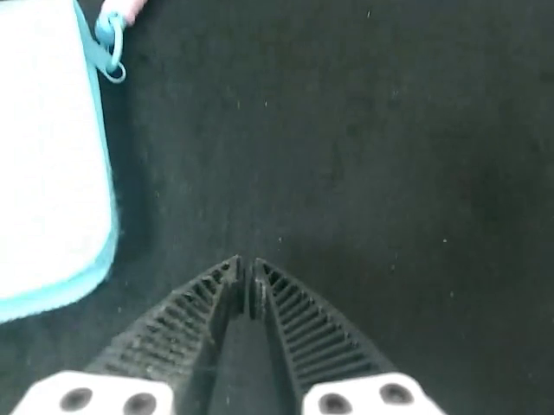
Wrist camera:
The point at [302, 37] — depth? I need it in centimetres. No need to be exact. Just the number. 18
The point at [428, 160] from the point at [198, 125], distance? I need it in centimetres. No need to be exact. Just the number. 10
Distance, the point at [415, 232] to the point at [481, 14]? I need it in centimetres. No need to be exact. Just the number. 11
